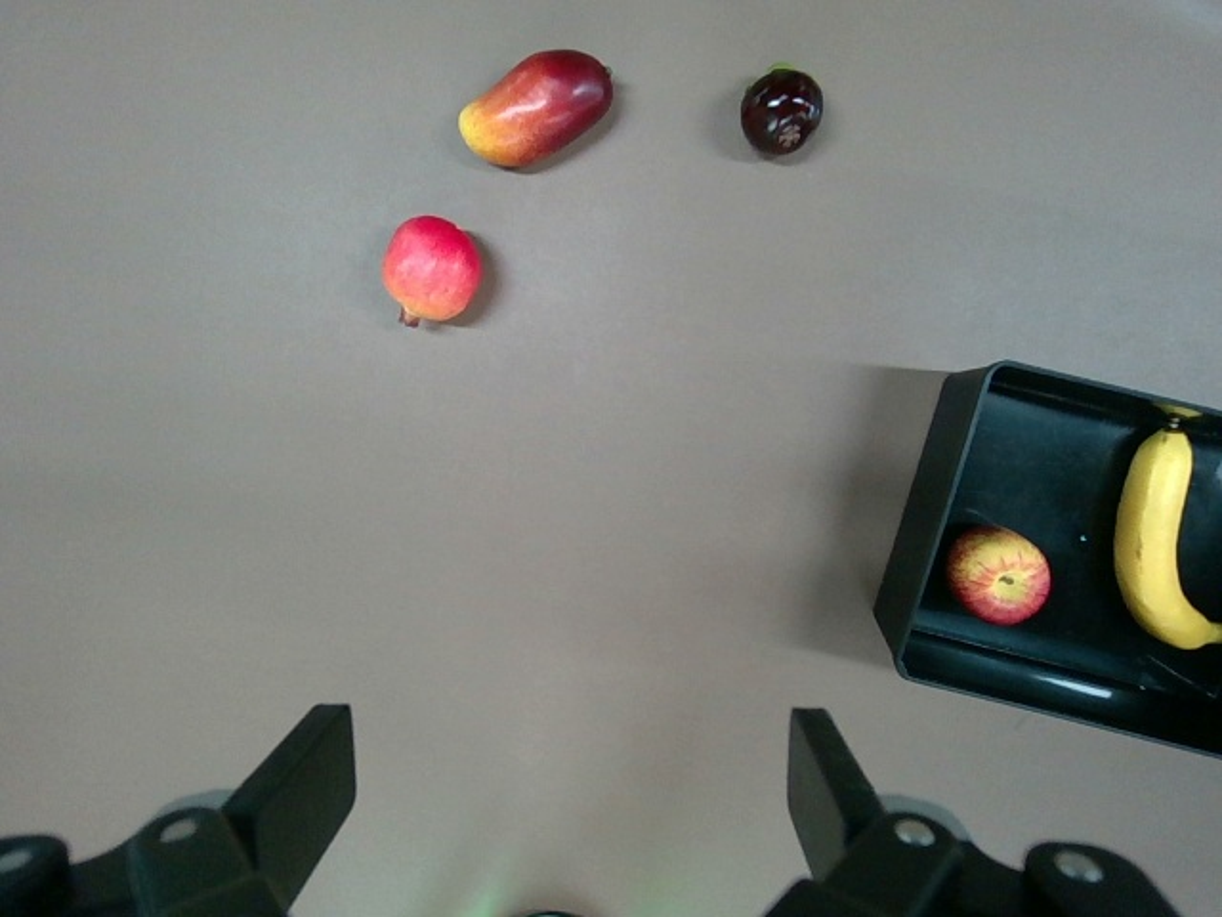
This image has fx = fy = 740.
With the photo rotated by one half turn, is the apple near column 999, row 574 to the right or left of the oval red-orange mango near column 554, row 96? Left
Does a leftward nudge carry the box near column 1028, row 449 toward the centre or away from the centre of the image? Toward the centre
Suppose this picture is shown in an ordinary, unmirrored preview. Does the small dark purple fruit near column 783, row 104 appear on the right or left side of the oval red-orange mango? Right
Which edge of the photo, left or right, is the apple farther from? Left
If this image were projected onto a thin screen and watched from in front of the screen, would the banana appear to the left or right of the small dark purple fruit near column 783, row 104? Right
